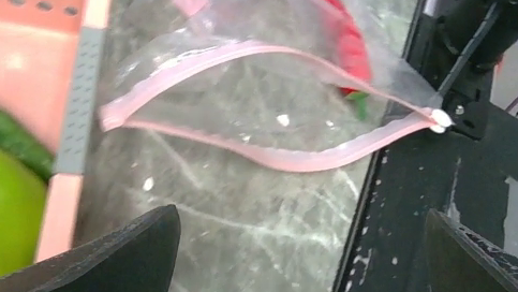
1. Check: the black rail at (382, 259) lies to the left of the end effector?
no
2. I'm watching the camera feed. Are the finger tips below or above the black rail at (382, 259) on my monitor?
above
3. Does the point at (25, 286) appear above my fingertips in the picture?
no
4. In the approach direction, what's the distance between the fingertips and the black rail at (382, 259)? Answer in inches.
about 2.9 in
